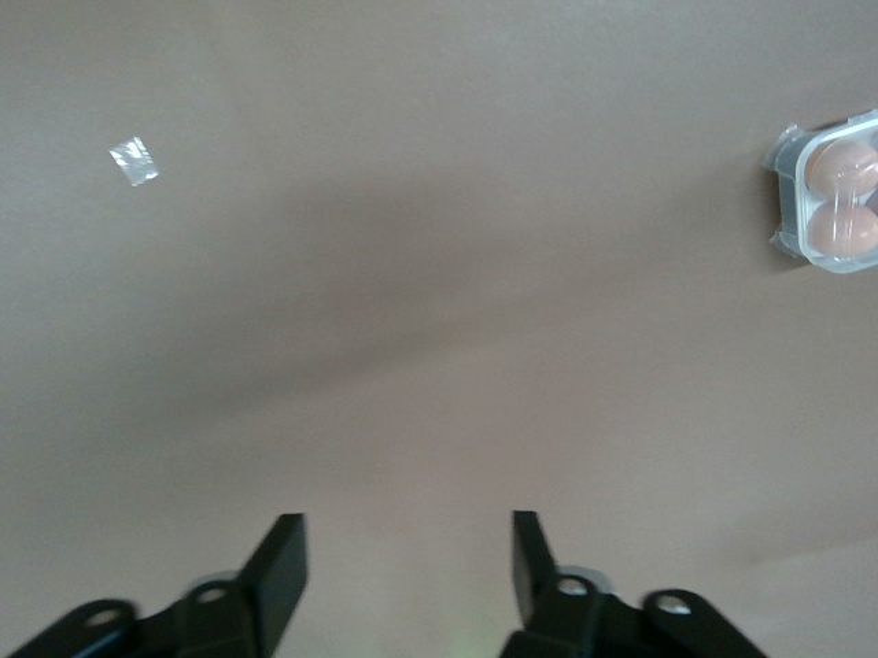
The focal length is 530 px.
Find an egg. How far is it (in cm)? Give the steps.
Location: (843, 232)
Edge pixels: (843, 206), (843, 257)
Size in pixels = 257 - 206 = 51 px
Actual size: about 3.8 cm
Distance from the camera = focal length * actual size / size in pixels = 530 * 3.8 / 51 = 39.5 cm
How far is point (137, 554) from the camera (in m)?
0.555
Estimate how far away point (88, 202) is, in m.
0.411
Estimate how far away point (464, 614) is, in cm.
59.9
